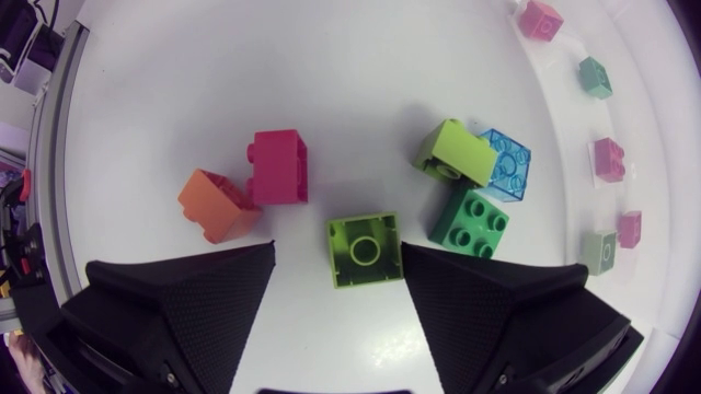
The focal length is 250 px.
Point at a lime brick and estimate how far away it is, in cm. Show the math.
Position in the image: (364, 235)
Edge pixels: (330, 254), (399, 245)
Apparent size = √((399 - 330)² + (254 - 245)²) = 70 px
Real size ≈ 3.2 cm
Depth = focal length · real size / apparent size = 250 · 3.2 / 70 = 11.4 cm
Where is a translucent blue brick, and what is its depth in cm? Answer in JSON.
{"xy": [505, 189], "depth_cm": 11.2}
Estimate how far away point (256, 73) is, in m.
0.139
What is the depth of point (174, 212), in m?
0.132
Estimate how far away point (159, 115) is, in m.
0.138
